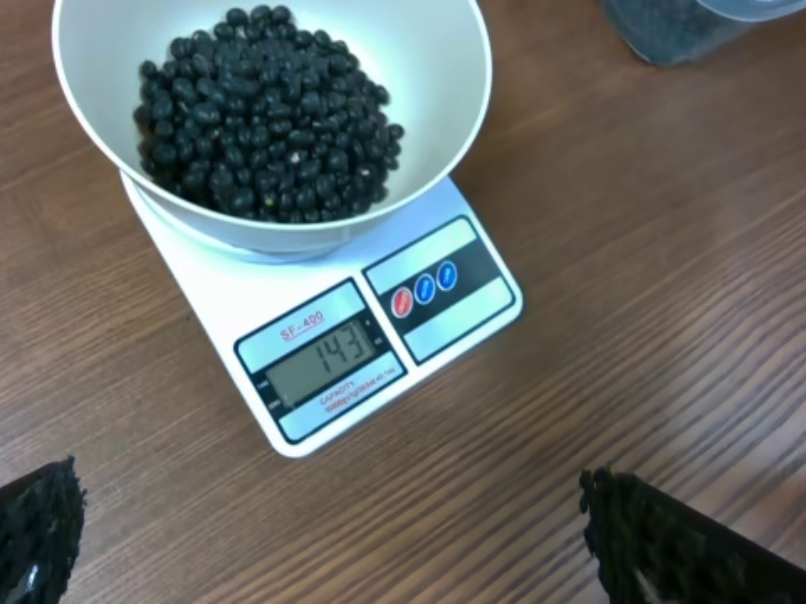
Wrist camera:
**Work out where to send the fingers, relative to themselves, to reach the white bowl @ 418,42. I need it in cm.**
3.3cm right, then 7.0cm up, then 20.4cm forward.

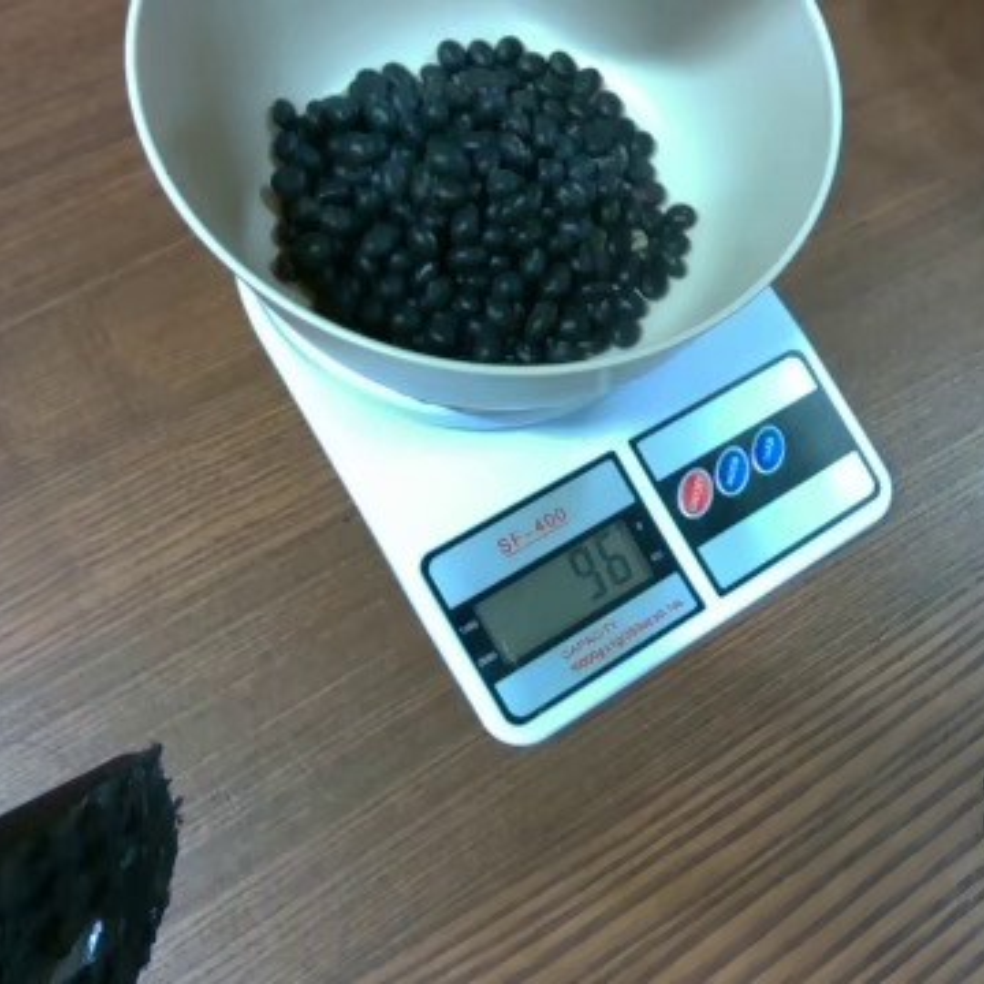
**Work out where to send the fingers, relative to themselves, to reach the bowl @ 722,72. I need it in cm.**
3.4cm right, then 6.9cm up, then 21.6cm forward.

